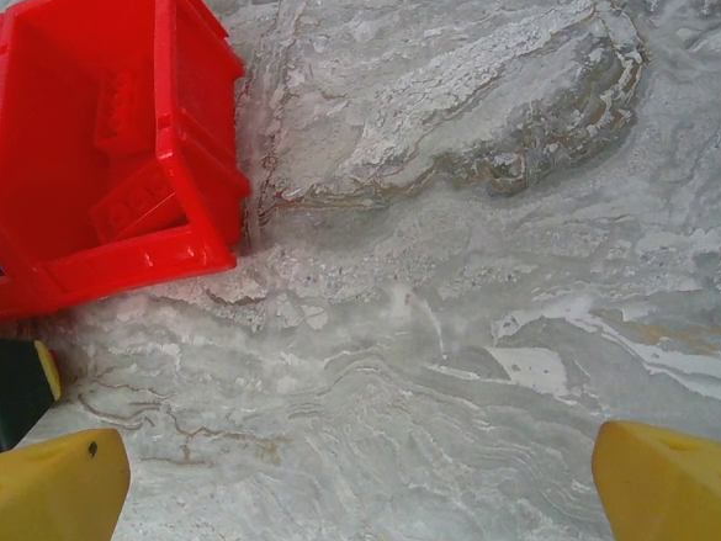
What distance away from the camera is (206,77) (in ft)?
0.89

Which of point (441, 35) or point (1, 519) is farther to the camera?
point (441, 35)

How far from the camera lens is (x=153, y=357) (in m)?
0.28

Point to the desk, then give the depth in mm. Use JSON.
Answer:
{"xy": [477, 217], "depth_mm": 244}

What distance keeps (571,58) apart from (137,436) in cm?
31.5

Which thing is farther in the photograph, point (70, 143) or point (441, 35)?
point (70, 143)

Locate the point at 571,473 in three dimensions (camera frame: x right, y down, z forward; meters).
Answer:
(0.088, 0.085, 0.202)

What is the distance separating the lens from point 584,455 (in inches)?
7.96

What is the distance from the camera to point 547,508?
201mm

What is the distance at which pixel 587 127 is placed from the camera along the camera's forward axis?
23.9 centimetres

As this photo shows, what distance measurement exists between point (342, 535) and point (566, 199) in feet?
0.63

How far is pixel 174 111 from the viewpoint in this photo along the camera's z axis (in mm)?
223

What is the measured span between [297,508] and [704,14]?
31.4cm

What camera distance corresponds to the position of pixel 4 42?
276mm

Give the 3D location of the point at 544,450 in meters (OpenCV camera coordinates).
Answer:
(0.079, 0.078, 0.207)

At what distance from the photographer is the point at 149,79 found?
31.9cm

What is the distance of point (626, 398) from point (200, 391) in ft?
0.69
